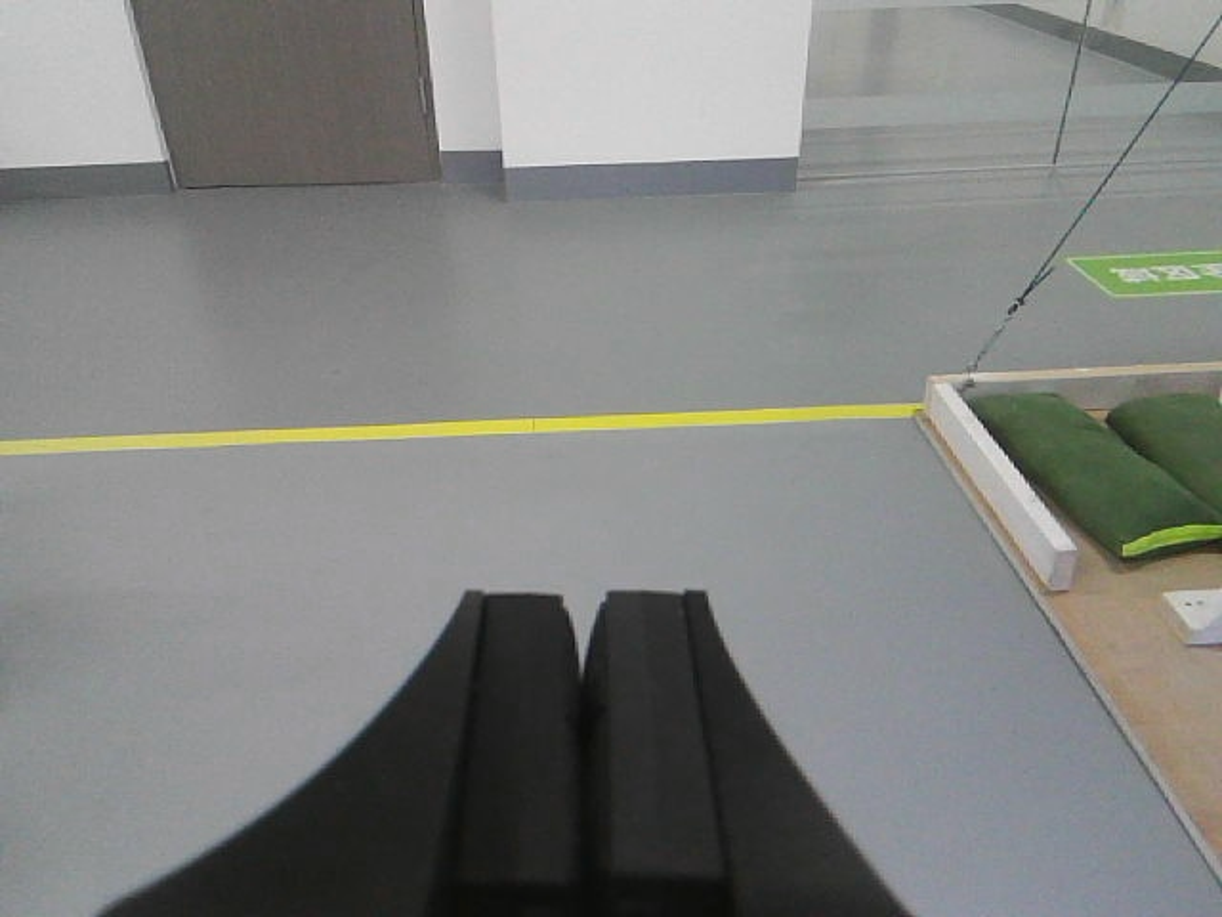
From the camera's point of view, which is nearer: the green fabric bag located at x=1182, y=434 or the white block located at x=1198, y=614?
The white block is nearer the lens.
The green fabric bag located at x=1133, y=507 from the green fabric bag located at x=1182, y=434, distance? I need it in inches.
Estimated: 10.6 inches.
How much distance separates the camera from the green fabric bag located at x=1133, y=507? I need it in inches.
Estimated at 56.2 inches.
